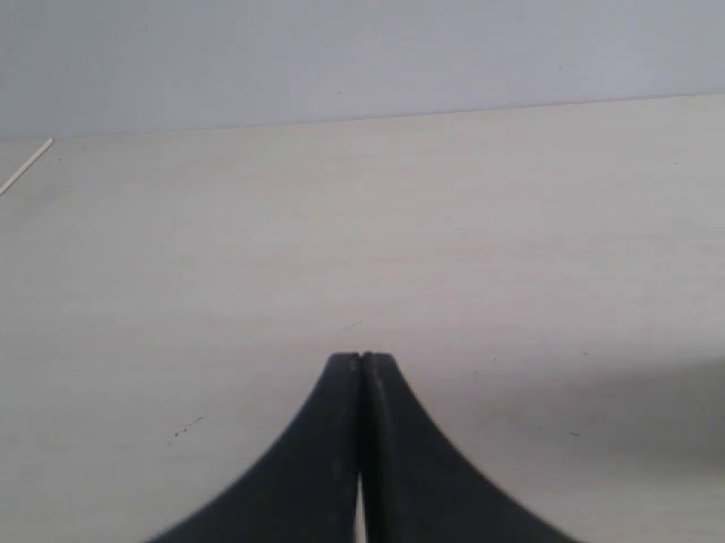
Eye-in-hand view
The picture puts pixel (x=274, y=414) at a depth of thirty-two centimetres.
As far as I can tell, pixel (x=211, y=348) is thirty-seven centimetres from the camera.
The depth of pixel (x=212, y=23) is sixty centimetres.
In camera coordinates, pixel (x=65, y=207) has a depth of fifty-four centimetres.
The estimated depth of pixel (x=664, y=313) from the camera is thirty-seven centimetres.
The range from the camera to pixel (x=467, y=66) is sixty-four centimetres.
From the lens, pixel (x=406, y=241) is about forty-six centimetres away.
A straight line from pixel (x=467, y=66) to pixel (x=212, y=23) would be twenty-eight centimetres long.
